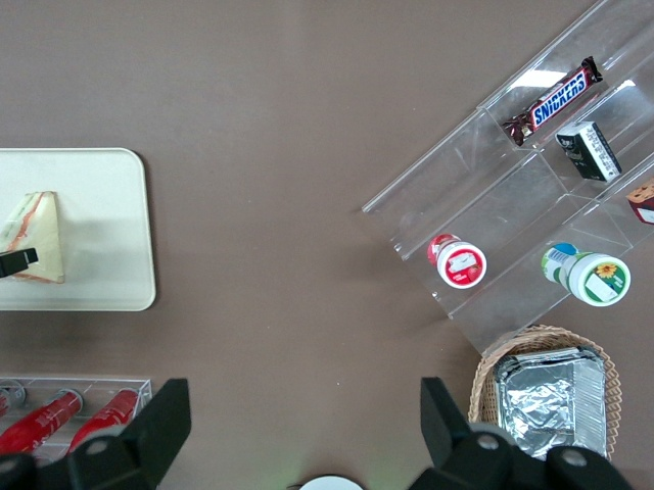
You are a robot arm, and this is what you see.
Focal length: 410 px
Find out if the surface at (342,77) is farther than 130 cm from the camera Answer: No
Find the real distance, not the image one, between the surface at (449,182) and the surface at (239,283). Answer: 35.0 cm
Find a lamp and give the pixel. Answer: Can't see any lamp
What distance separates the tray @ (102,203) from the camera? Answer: 60.7 cm
